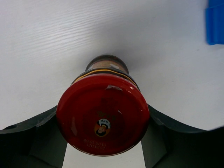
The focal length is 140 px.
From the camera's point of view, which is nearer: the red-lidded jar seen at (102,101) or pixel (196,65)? The red-lidded jar seen at (102,101).
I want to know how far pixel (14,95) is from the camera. 22.5 centimeters.
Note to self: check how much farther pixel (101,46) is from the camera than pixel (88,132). 11.1 centimeters.
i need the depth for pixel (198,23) 20.7 centimeters.
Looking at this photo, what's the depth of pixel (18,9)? 18.4 centimeters.
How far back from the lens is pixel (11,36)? 19.4 centimeters.
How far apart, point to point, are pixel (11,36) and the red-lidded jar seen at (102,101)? 19.1 centimeters.
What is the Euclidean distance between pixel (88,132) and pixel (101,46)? 14.6 centimeters.
